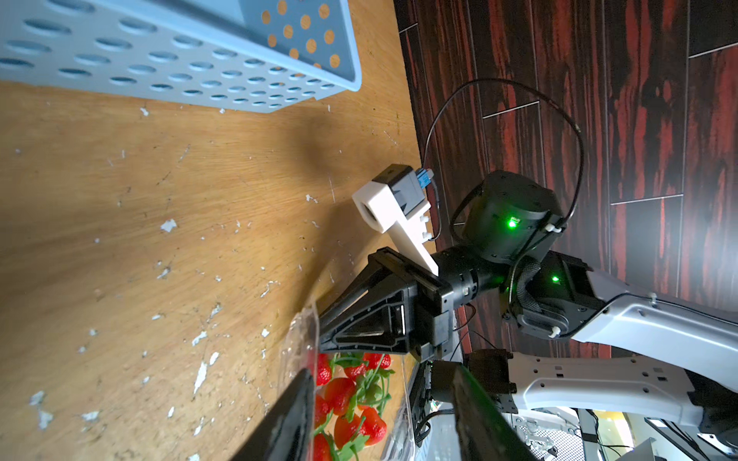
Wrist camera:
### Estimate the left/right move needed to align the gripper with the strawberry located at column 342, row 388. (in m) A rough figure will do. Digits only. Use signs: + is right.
-0.03

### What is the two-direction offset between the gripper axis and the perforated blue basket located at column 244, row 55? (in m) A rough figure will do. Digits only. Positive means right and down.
-0.06, -0.10

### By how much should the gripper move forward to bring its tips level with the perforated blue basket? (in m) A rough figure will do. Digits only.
0.07

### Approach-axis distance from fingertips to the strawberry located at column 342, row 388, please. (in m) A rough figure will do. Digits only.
0.08

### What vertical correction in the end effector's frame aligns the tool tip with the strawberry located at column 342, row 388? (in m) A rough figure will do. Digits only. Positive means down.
0.12

